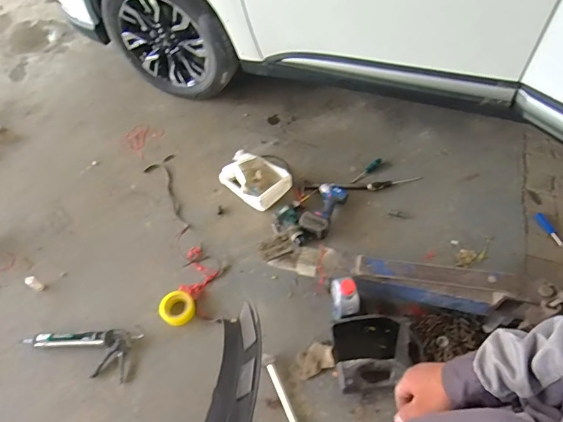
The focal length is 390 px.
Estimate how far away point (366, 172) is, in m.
1.789
